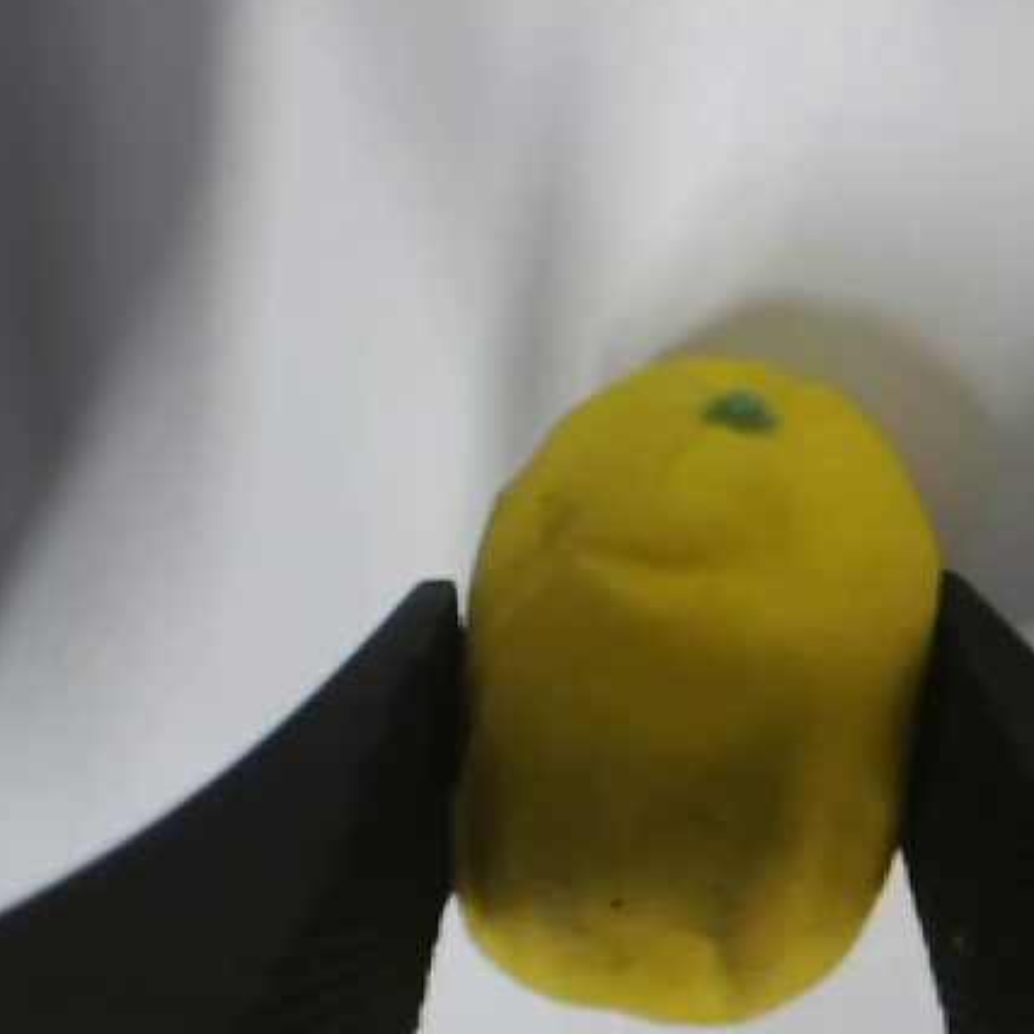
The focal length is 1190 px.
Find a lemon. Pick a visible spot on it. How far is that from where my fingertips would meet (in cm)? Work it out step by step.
Where the fingertips would meet: at (681, 658), depth ≈ 12.1 cm
Lemon: at (705, 584), depth ≈ 9.7 cm
Forward = object depth - fingertip depth = 9.7 - 12.1 = -2.4 cm
Right of the fingertips ≈ 0.2 cm
Down from the fingertips ≈ -1.1 cm
Total distance = √(forward² + right² + down²) = √((-2.4)² + 0.2² + (-1.1)²) = 2.6 cm
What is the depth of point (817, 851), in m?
0.098
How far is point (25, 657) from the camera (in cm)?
19.0
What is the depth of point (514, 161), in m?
0.129
